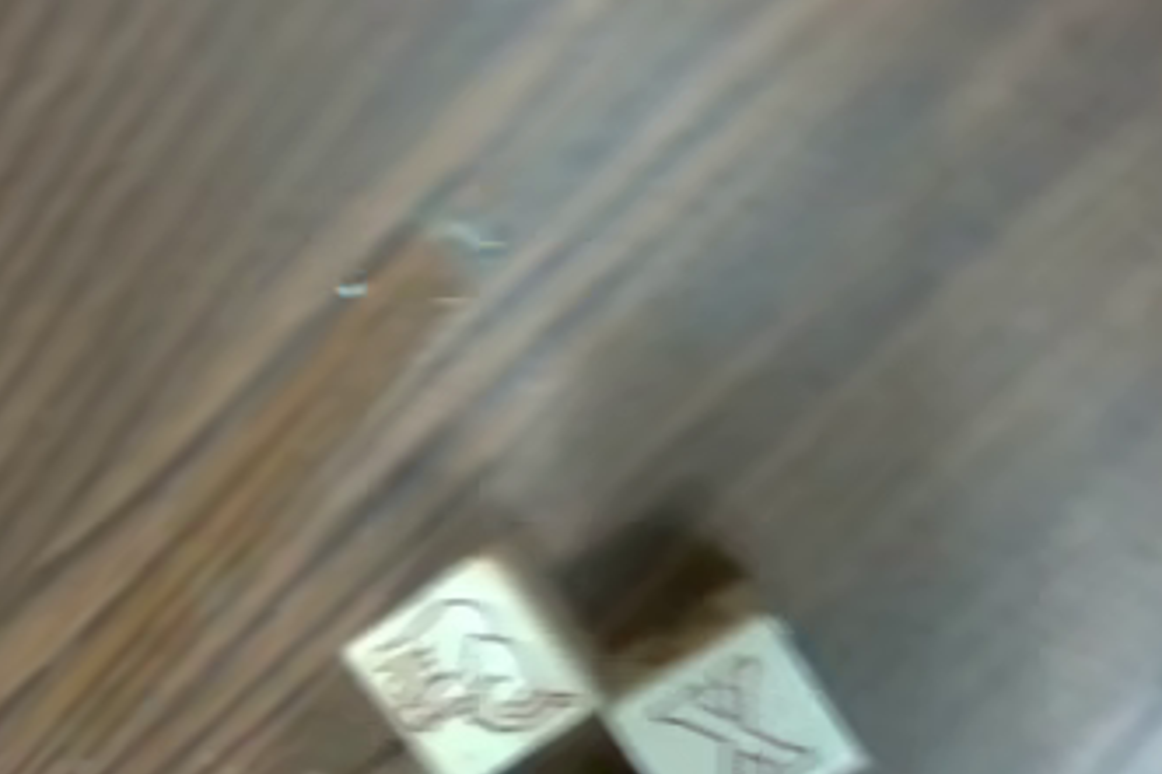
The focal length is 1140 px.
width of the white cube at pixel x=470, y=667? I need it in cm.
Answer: 3.2 cm.
